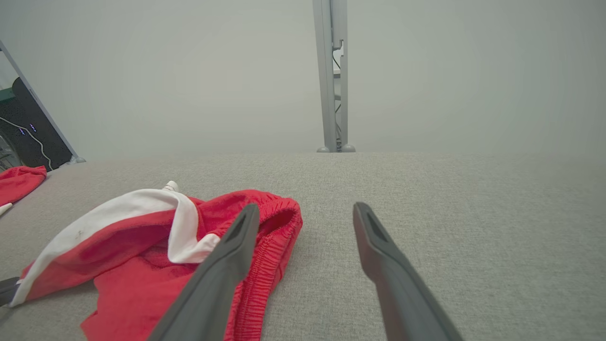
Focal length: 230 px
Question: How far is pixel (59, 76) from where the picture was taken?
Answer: Around 70.1 cm

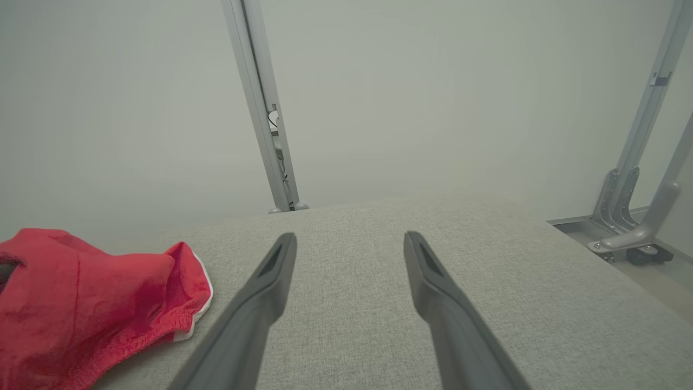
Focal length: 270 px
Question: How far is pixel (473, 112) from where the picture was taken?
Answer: Around 67.2 cm

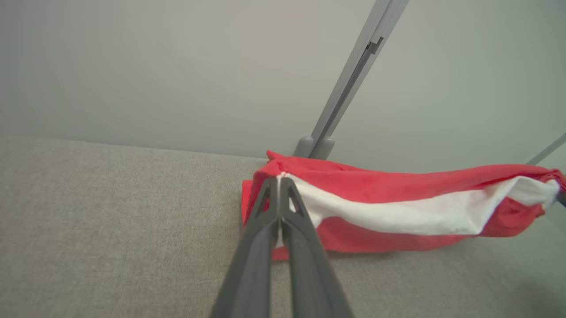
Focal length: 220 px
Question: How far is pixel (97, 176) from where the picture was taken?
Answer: Around 17.1 cm

